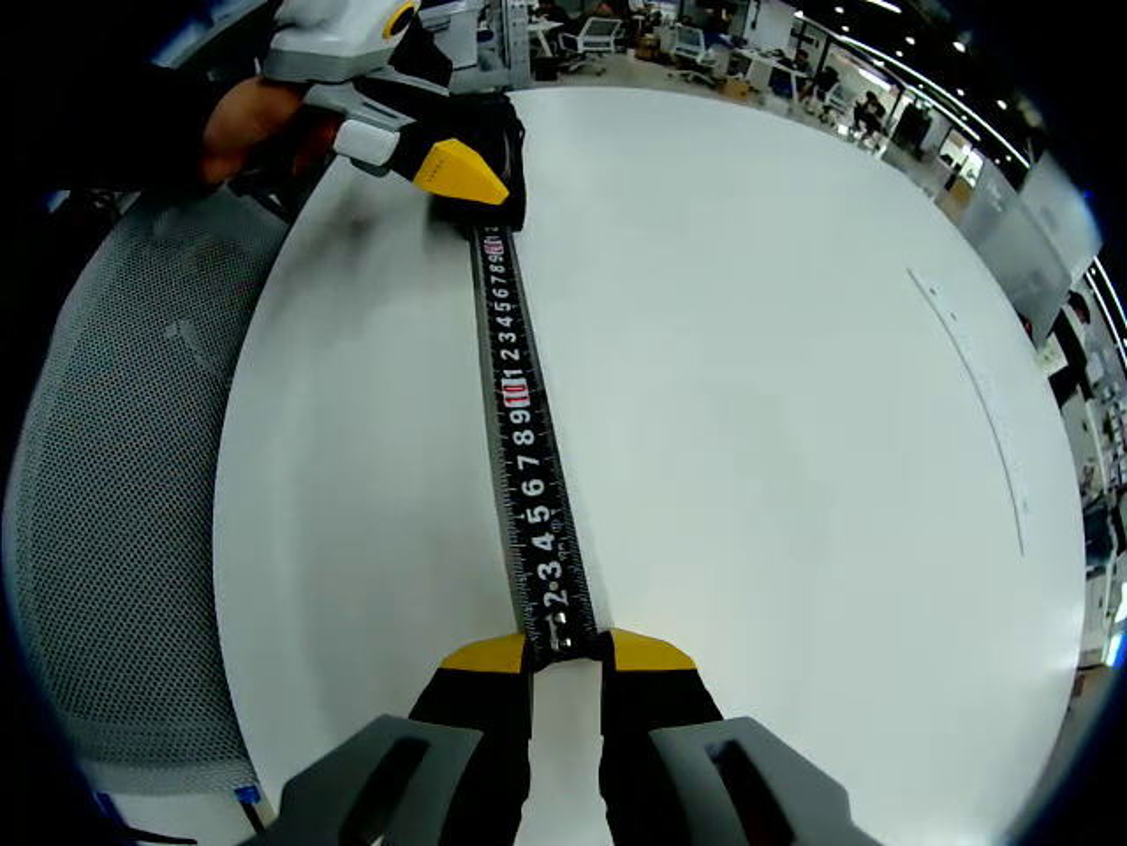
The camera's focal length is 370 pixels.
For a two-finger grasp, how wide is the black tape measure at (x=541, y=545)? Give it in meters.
0.022 m
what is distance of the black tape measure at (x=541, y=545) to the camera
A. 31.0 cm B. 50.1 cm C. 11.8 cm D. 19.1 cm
C
